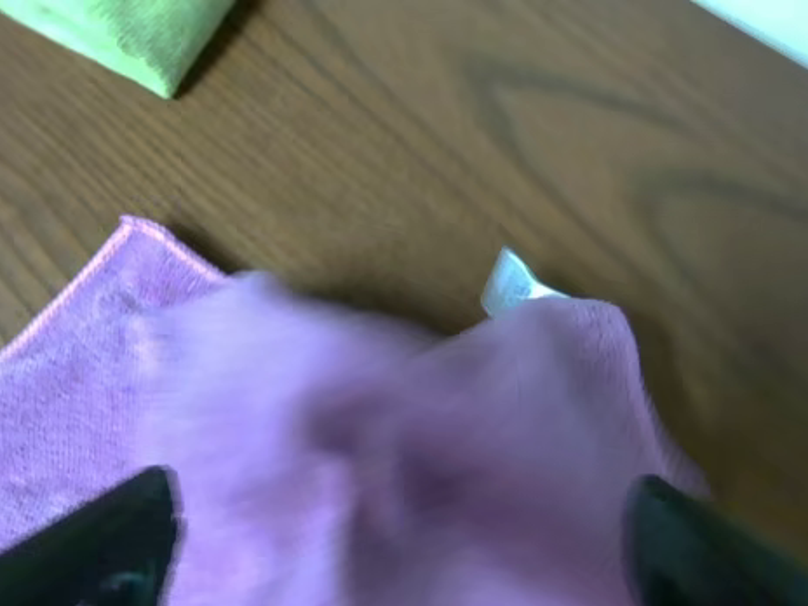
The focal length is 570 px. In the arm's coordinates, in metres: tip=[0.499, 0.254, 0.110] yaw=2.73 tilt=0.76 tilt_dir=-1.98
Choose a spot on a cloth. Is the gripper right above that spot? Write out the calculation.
Cloth: at (410, 464)
Going straight down, the gripper lands at: (398, 512)
Offset right in the picture ≈ 0.003 m
Offset up in the picture ≈ 0.013 m
Picture right, in the arm's axes = (cos(yaw), sin(yaw)) = (cos(2.73), sin(2.73)) = (-0.916, 0.400)
Picture up, in the arm's axes = (-sin(yaw), cos(yaw)) = (-0.400, -0.916)
Move = offset right × picture right + offset up × picture up = 0.003 × (-0.916, 0.400) + 0.013 × (-0.400, -0.916) = (-0.008, -0.011) m
Goal = tip + move = (0.499, 0.254) + (-0.008, -0.011) = (0.491, 0.243) m
Distance to move = √((-0.008)² + (-0.011)²) = 0.014 m
Lined up (within 0.02 m)? 0.014 < 0.02, so yes
